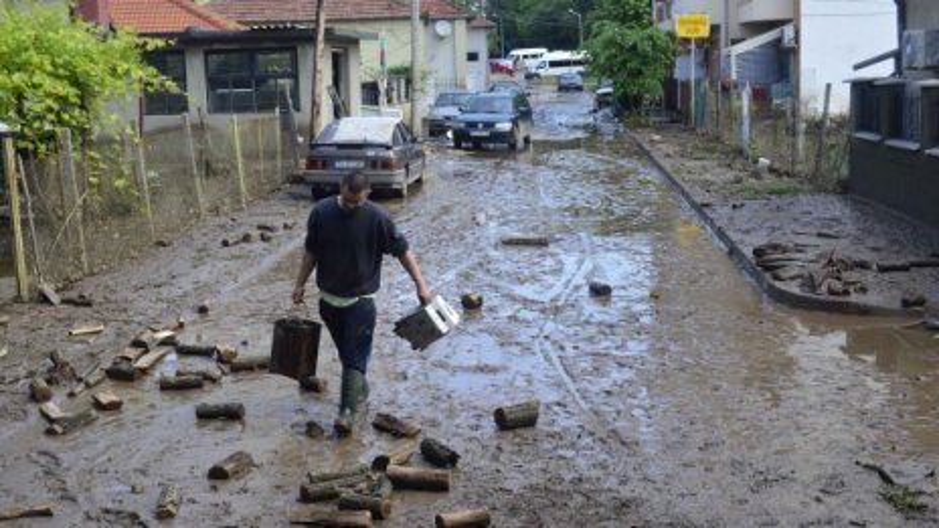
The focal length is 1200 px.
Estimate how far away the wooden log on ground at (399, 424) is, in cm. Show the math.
Edge pixels: (373, 418), (419, 433)
True size ≈ 31.2 cm
Apparent size = sqrt((419 - 373)^2 + (433 - 418)^2) = 48 px
Distance = focal length * true size / apparent size = 1200 * 31.2 / 48 = 780.0 cm
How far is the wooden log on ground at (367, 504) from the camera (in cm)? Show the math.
Edge pixels: (339, 497), (390, 511)
True size ≈ 27.3 cm
Apparent size = sqrt((390 - 339)^2 + (511 - 497)^2) = 53 px
Distance = focal length * true size / apparent size = 1200 * 27.3 / 53 = 618.1 cm
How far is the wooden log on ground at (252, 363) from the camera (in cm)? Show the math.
Edge pixels: (229, 364), (270, 361)
True size ≈ 32.0 cm
Apparent size = sqrt((270 - 229)^2 + (364 - 361)^2) = 41 px
Distance = focal length * true size / apparent size = 1200 * 32.0 / 41 = 936.6 cm
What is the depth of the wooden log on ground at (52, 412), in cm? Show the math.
Edge pixels: (42, 402), (60, 420)
True size ≈ 16.6 cm
Apparent size = sqrt((60 - 42)^2 + (420 - 402)^2) = 25 px
Distance = focal length * true size / apparent size = 1200 * 16.6 / 25 = 796.8 cm
